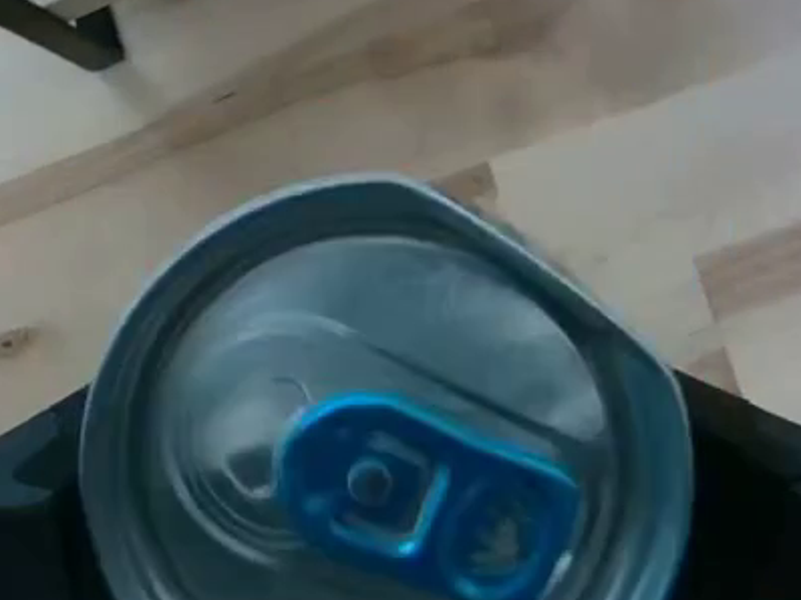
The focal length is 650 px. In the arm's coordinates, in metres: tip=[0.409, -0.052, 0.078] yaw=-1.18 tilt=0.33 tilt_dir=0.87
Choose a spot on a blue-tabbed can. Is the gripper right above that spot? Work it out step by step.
Blue-tabbed can: at (385, 443)
Going straight down, the gripper lands at: (393, 359)
Error right in the image: about 0.002 m
Error up in the image: about 0.002 m
Image right, in the arm's axes = (cos(yaw), sin(yaw)) = (cos(-1.18), sin(-1.18)) = (0.381, -0.925)
Image up, in the arm's axes = (-sin(yaw), cos(yaw)) = (0.925, 0.381)
Move = error right * image right + error up * image up = 0.002 * (0.381, -0.925) + 0.002 * (0.925, 0.381) = (0.003, -0.001) m
Goal = tip + move = (0.409, -0.052) + (0.003, -0.001) = (0.412, -0.053) m
Distance to move = sqrt(0.003^2 + (-0.001)^2) = 0.003 m
Lined up (within 0.02 m)? 0.003 < 0.02, so yes
